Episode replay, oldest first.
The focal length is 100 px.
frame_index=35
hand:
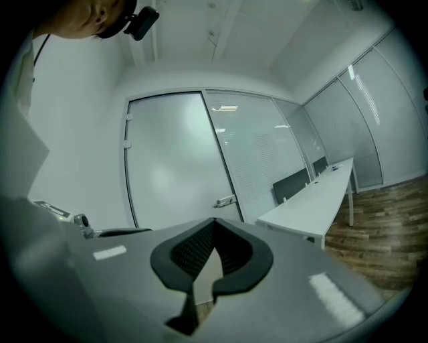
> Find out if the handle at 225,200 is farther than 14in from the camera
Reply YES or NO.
YES
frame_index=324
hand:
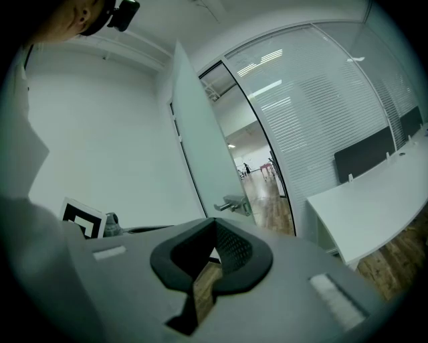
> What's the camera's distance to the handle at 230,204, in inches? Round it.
17
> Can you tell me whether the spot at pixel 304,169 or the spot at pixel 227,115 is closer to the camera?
spot at pixel 304,169
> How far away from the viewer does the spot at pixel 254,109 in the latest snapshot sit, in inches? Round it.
28
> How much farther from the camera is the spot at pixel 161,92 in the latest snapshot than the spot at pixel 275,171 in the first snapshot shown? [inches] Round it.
8
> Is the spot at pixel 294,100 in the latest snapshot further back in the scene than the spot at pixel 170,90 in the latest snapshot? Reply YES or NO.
NO
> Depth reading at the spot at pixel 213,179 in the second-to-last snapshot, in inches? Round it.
33
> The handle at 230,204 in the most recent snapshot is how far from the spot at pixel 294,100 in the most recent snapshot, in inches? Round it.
34
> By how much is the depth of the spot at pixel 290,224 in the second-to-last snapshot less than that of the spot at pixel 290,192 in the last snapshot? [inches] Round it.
5
